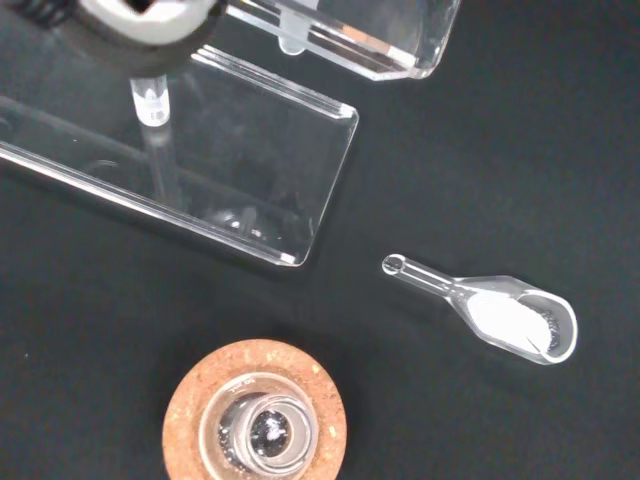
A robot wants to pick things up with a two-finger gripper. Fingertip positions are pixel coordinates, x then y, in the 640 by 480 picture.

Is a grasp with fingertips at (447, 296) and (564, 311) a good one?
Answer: No

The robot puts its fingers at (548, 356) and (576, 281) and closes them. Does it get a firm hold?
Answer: No

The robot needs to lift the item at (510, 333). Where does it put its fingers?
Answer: [[497, 345], [530, 271]]

